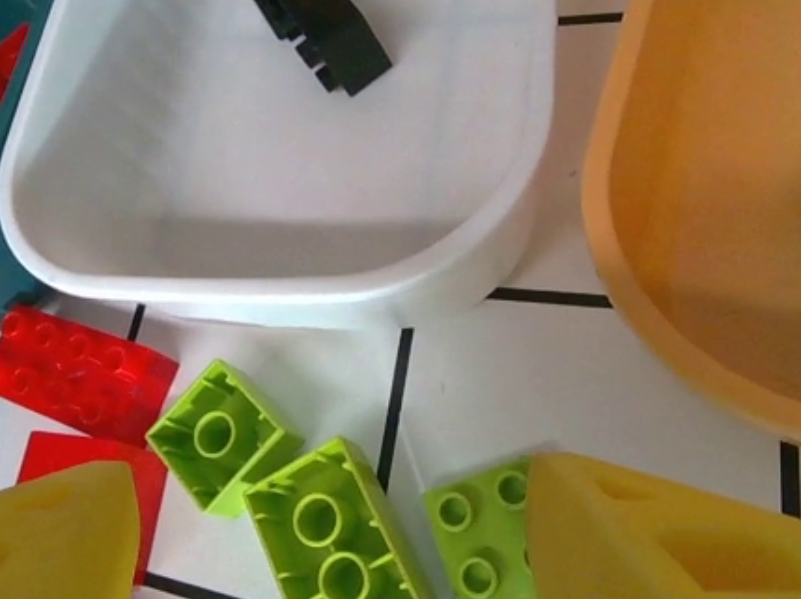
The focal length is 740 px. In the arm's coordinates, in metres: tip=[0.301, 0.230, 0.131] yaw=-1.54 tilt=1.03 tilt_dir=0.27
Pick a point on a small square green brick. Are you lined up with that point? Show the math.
Small square green brick: pixel (480, 512)
Where the gripper would land if it went straight down: (484, 567)
Error right in the picture ≈ 0.000 m
Error up in the picture ≈ 0.013 m
Picture right, in the arm's axes = (cos(yaw), sin(yaw)) = (cos(-1.54), sin(-1.54)) = (0.031, -1.000)
Picture up, in the arm's axes = (-sin(yaw), cos(yaw)) = (1.000, 0.031)
Move = error right × picture right + error up × picture up = 0.000 × (0.031, -1.000) + 0.013 × (1.000, 0.031) = (0.013, 0.000) m
New position = tip + move = (0.301, 0.230) + (0.013, 0.000) = (0.314, 0.230) m
Length of the move = √(0.013² + 0.000²) = 0.013 m
Lined up (within 0.02 m)? 0.013 < 0.02, so yes
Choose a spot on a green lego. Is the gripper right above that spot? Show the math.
Green lego: pixel (355, 590)
Where the gripper would land if it went straight down: (484, 567)
Error right in the picture ≈ -0.031 m
Error up in the picture ≈ -0.004 m
Picture right, in the arm's axes = (cos(yaw), sin(yaw)) = (cos(-1.54), sin(-1.54)) = (0.031, -1.000)
Picture up, in the arm's axes = (-sin(yaw), cos(yaw)) = (1.000, 0.031)
Move = error right × picture right + error up × picture up = -0.031 × (0.031, -1.000) + (-0.004) × (1.000, 0.031) = (-0.005, 0.031) m
New position = tip + move = (0.301, 0.230) + (-0.005, 0.031) = (0.296, 0.261) m
Length of the move = √((-0.005)² + 0.031²) = 0.031 m
Lined up (within 0.02 m)? 0.031 ≥ 0.02, so no
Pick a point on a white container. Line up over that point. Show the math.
White container: pixel (185, 172)
Where the gripper would land if it went straight down: (484, 567)
Error right in the picture ≈ -0.096 m
Error up in the picture ≈ 0.141 m
Picture right, in the arm's axes = (cos(yaw), sin(yaw)) = (cos(-1.54), sin(-1.54)) = (0.031, -1.000)
Picture up, in the arm's axes = (-sin(yaw), cos(yaw)) = (1.000, 0.031)
Move = error right × picture right + error up × picture up = -0.096 × (0.031, -1.000) + 0.141 × (1.000, 0.031) = (0.138, 0.100) m
New position = tip + move = (0.301, 0.230) + (0.138, 0.100) = (0.439, 0.330) m
Length of the move = √(0.138² + 0.100²) = 0.170 m
Already lined up (within 0.02 m)? 0.170 ≥ 0.02, so no
